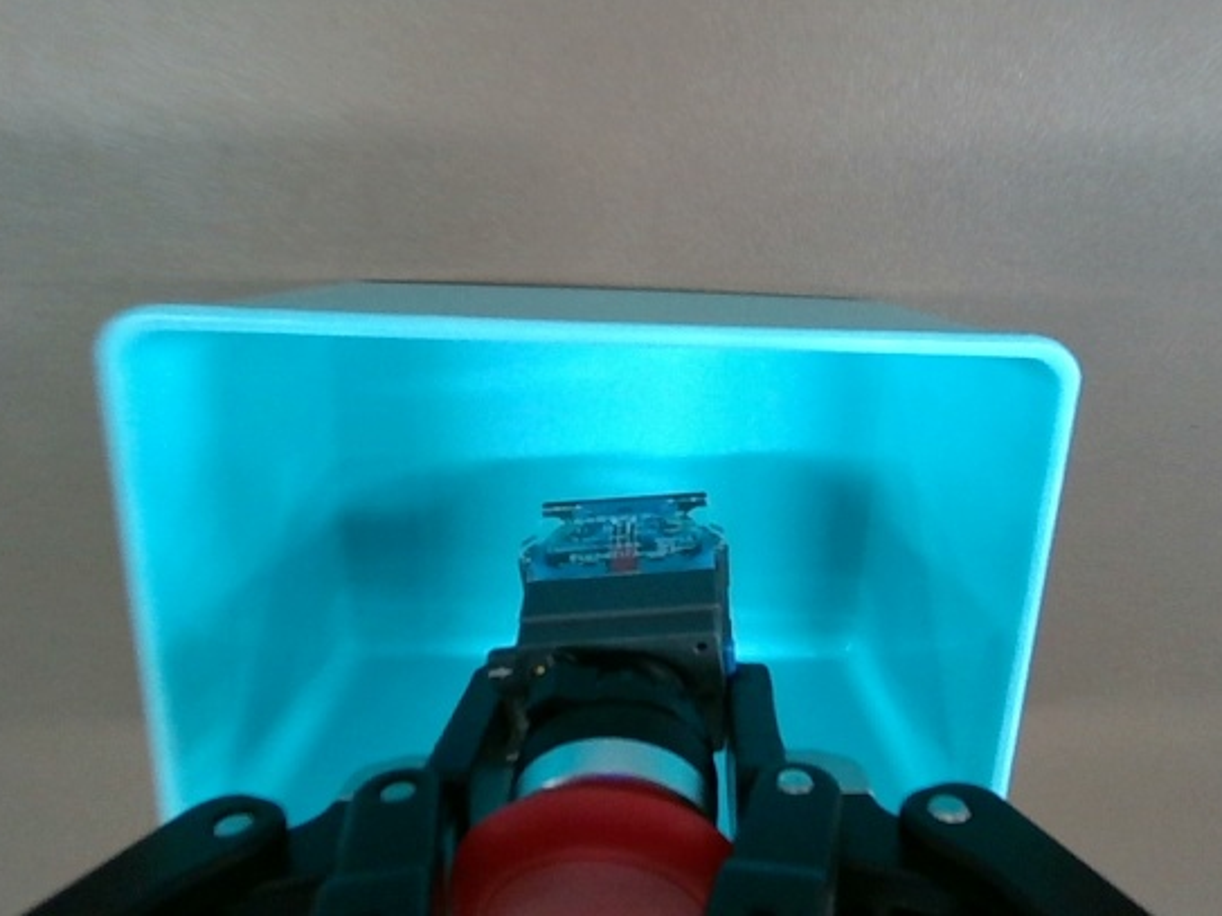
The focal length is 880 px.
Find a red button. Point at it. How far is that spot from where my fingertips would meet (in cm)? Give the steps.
Where the fingertips would meet: at (620, 715), depth: about 16.4 cm
Red button: at (590, 854), depth: about 9.7 cm
Forward = object depth - fingertip depth = 9.7 - 16.4 = -6.7 cm
Right of the fingertips: about 0.1 cm
Down from the fingertips: about -1.0 cm
Distance = sqrt(forward^2 + right^2 + down^2) = sqrt((-6.7)^2 + 0.1^2 + (-1.0)^2) = 6.8 cm
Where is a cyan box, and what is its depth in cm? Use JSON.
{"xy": [196, 512], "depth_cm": 14.2}
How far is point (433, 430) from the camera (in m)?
0.202
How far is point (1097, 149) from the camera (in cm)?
19.6
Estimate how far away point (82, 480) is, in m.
0.203
